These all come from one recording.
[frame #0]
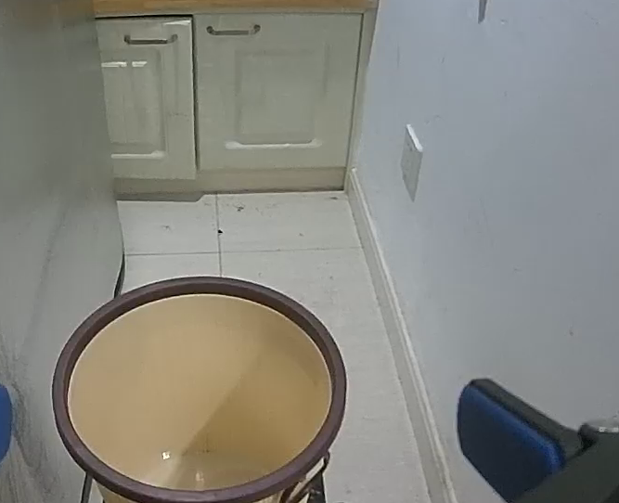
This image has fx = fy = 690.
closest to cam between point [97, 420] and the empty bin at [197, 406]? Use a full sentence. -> In the comparison between point [97, 420] and the empty bin at [197, 406], the closer to the camera is point [97, 420].
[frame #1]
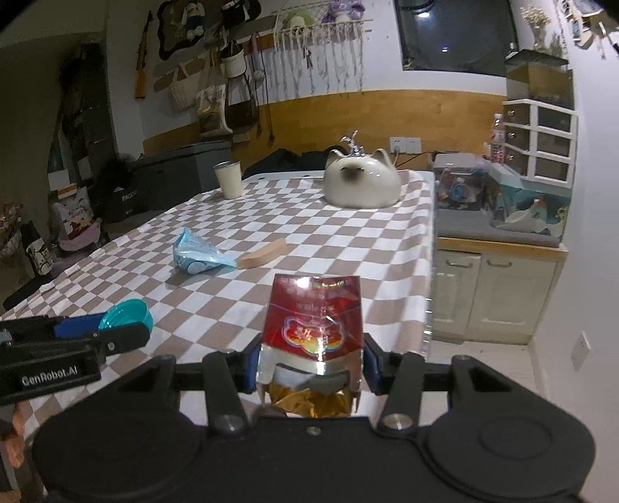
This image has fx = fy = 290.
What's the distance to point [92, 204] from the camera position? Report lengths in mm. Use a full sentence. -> Relative to the camera, point [92, 204] sits at a depth of 1800 millimetres.
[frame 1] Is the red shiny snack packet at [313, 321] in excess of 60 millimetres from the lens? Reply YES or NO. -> YES
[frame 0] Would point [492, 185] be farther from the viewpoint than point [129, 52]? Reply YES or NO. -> NO
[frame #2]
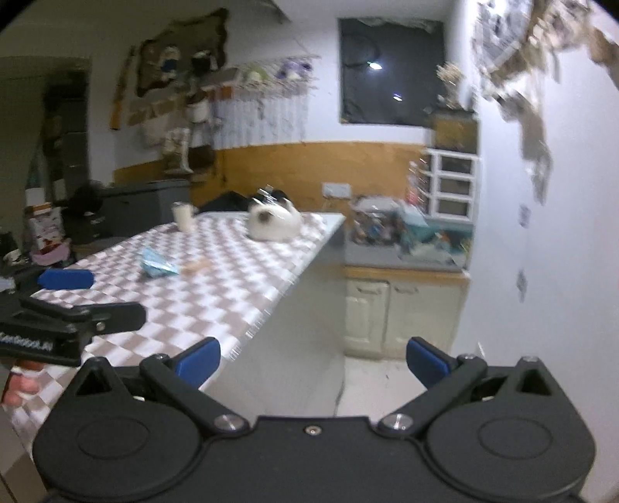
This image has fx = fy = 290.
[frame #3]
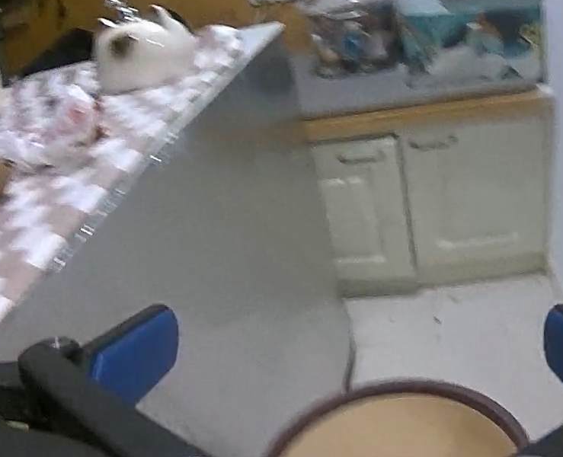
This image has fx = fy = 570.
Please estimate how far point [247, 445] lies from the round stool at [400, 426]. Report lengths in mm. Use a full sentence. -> The segment joining point [247, 445] and the round stool at [400, 426] has a length of 225 millimetres.
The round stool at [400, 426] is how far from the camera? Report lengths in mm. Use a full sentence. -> The picture puts the round stool at [400, 426] at a depth of 562 millimetres.
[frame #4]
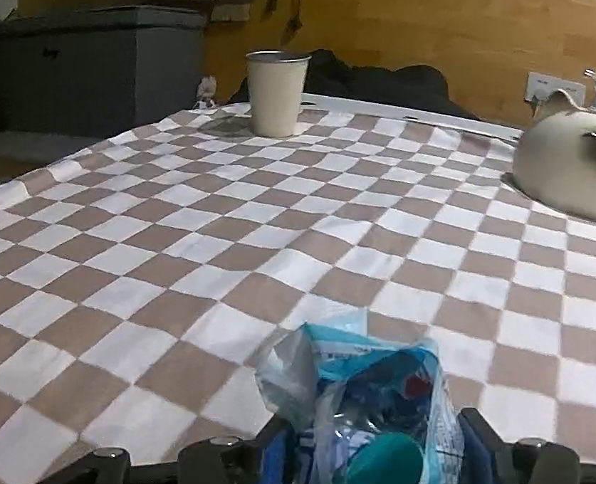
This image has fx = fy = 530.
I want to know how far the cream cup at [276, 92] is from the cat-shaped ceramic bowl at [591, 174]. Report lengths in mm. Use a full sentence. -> Taking depth into account, the cream cup at [276, 92] and the cat-shaped ceramic bowl at [591, 174] are 381 millimetres apart.
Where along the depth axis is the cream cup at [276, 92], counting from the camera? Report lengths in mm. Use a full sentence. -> The distance from the camera to the cream cup at [276, 92] comes out to 648 millimetres.
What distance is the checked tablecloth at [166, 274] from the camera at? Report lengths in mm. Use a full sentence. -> The picture puts the checked tablecloth at [166, 274] at a depth of 339 millimetres.
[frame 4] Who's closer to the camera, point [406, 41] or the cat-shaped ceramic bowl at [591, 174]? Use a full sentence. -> Comparing point [406, 41] and the cat-shaped ceramic bowl at [591, 174], the smaller distance from the camera belongs to the cat-shaped ceramic bowl at [591, 174].
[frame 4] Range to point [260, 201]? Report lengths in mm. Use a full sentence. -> The distance from the camera to point [260, 201] is 468 millimetres.
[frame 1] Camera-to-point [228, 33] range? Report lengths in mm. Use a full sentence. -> Point [228, 33] has a depth from the camera of 1325 millimetres.
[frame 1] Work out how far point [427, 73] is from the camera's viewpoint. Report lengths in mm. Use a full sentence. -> Seen from the camera, point [427, 73] lies at a depth of 1166 millimetres.
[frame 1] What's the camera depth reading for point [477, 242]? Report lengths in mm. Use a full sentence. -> The distance between the lens and point [477, 242] is 931 millimetres.
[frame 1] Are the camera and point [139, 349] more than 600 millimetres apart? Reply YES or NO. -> NO
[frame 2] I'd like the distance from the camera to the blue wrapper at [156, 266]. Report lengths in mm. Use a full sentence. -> The blue wrapper at [156, 266] has a depth from the camera of 587 millimetres.
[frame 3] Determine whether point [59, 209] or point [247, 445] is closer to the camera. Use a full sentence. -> Of point [59, 209] and point [247, 445], the camera is closer to point [59, 209].
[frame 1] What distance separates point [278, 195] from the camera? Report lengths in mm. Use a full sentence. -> Point [278, 195] has a depth from the camera of 749 millimetres.
